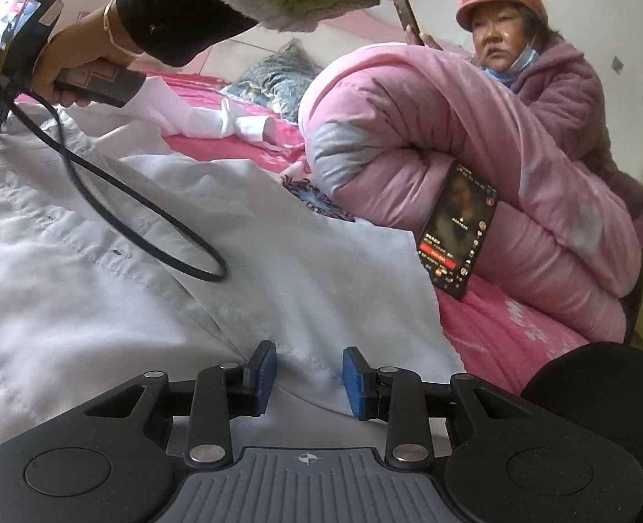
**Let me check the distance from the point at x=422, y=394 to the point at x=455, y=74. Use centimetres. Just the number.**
38.9

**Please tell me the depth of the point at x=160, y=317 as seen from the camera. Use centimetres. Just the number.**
13.7

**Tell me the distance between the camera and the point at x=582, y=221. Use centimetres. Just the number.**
37.9

